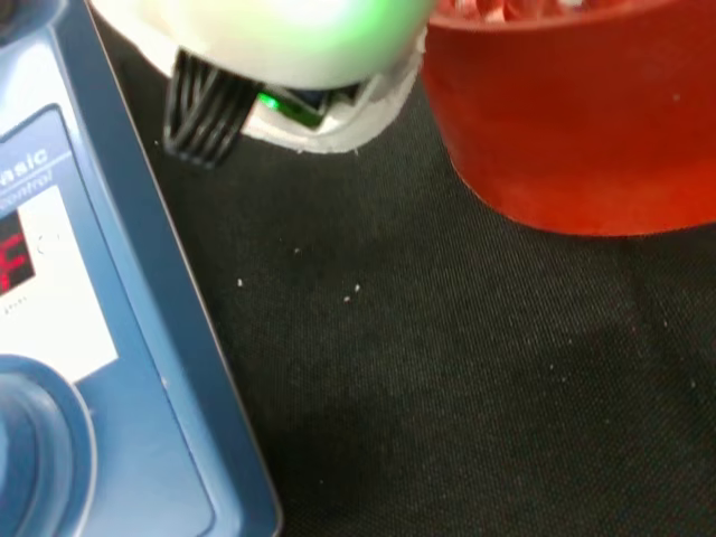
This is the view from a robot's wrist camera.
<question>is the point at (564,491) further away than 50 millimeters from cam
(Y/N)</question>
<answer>Y</answer>
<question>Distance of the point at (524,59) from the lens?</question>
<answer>11.3 centimeters</answer>
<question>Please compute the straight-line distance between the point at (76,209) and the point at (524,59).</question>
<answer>8.2 centimeters</answer>
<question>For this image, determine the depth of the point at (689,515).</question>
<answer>10.1 centimeters</answer>
